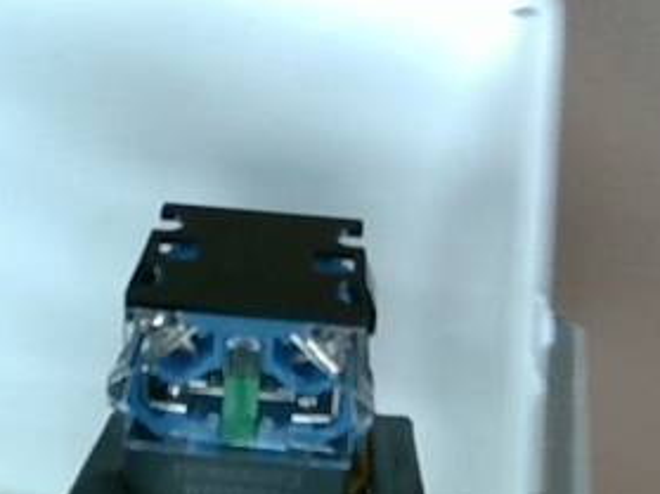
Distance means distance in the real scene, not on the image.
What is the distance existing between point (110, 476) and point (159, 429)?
1.2cm

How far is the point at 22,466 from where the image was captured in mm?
342

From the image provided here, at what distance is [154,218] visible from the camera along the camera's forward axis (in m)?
0.292

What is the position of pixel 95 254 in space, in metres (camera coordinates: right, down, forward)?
(-0.077, 0.002, 0.304)

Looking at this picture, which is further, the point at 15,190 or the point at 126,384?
the point at 15,190

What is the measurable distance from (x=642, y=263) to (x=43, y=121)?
299 millimetres

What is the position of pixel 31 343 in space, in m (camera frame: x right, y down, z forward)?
(-0.104, 0.033, 0.325)

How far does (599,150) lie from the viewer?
445 millimetres

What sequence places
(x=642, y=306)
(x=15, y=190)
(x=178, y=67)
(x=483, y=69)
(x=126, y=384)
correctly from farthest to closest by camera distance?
1. (x=642, y=306)
2. (x=15, y=190)
3. (x=178, y=67)
4. (x=483, y=69)
5. (x=126, y=384)

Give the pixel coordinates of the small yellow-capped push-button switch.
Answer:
(237, 438)

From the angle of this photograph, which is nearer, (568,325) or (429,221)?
(429,221)

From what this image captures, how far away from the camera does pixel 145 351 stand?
0.438 feet

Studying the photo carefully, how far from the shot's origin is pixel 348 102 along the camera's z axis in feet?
0.845

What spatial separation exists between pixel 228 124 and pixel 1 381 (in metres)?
0.136

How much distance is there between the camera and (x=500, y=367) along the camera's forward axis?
268 millimetres

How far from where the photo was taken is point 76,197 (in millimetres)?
298

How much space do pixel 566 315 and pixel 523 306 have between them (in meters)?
0.224

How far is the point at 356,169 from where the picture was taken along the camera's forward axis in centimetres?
26.4
